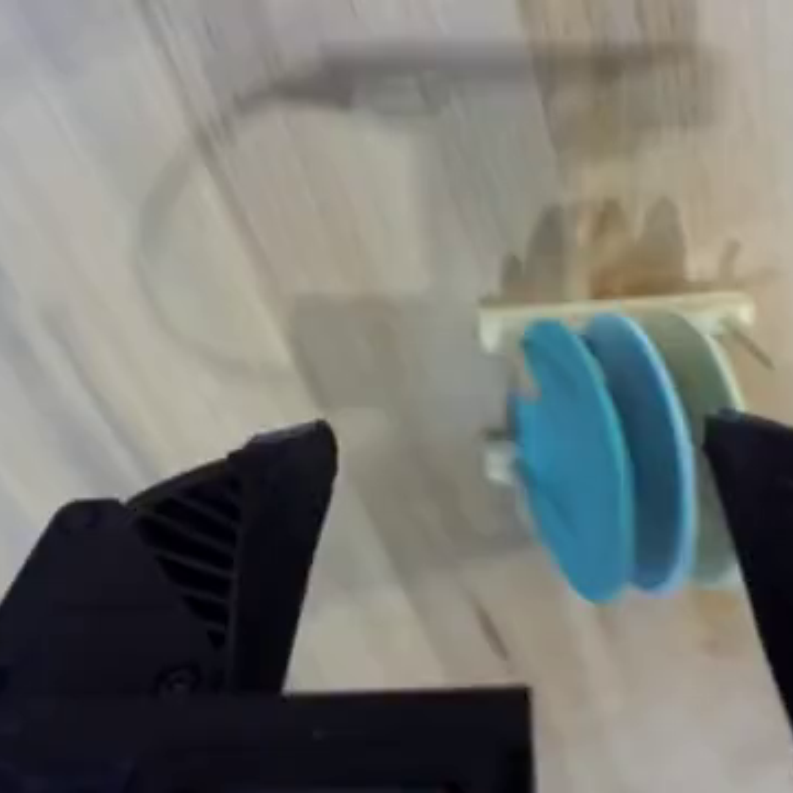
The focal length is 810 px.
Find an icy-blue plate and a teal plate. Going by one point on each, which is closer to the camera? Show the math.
Icy-blue plate: pixel (646, 450), depth ~ 28.4 cm
Teal plate: pixel (571, 459), depth ~ 32.0 cm
Comparison: 28.4 < 32.0
Closer: icy-blue plate
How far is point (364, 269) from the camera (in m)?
0.35
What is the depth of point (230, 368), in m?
0.36
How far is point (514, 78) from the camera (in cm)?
32.6
